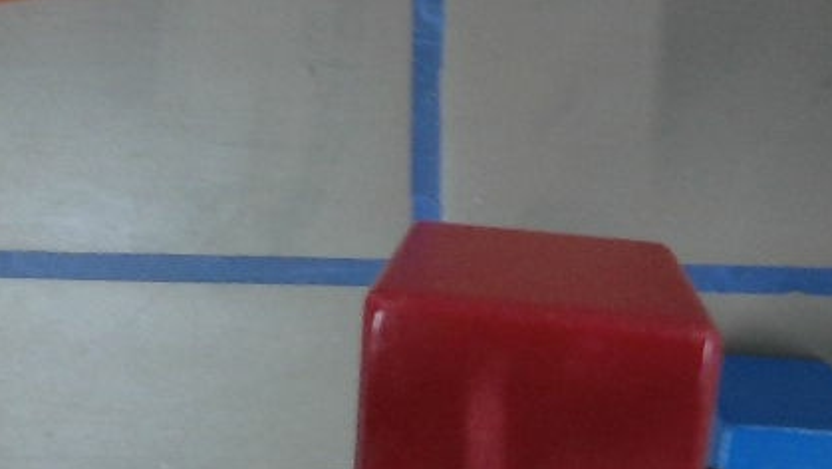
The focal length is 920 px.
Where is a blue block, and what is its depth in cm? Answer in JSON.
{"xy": [803, 452], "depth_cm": 26.8}
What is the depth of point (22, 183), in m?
0.30
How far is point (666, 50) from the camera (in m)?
0.29
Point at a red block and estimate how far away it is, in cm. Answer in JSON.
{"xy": [539, 378], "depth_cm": 12.6}
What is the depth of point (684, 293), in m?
0.14
